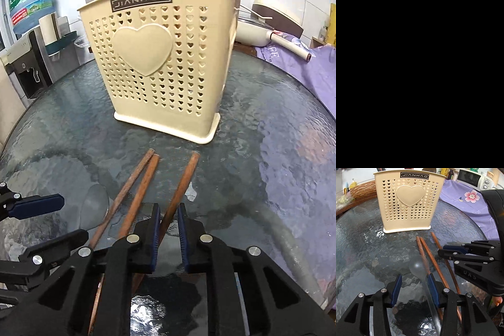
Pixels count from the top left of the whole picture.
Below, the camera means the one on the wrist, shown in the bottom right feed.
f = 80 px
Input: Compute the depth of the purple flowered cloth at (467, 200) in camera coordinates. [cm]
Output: Around 54 cm.
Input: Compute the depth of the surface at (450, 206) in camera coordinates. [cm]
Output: Around 41 cm.
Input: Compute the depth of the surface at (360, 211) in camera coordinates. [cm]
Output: Around 27 cm.
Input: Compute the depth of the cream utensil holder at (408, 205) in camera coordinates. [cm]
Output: Around 15 cm.
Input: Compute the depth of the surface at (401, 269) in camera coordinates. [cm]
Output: Around 14 cm.
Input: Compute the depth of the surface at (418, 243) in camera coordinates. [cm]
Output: Around 18 cm.
